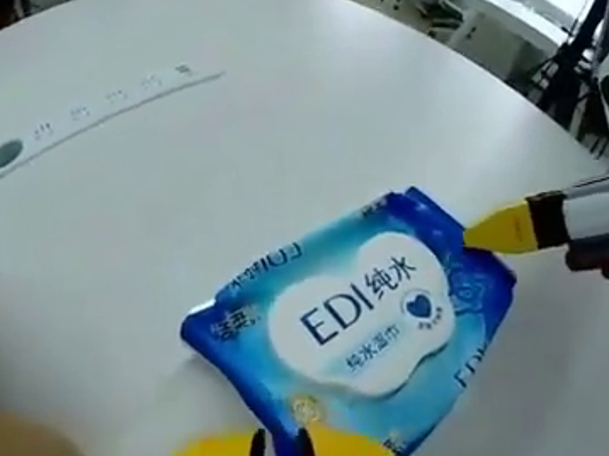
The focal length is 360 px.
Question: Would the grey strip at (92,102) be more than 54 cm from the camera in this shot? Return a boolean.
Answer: false

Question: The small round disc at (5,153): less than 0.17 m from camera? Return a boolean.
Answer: false

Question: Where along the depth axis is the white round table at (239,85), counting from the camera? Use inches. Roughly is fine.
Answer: 14

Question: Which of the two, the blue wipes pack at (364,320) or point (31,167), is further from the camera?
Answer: point (31,167)

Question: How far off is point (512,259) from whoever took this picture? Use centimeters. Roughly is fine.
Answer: 27

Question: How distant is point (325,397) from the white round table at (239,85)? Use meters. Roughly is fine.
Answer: 0.32

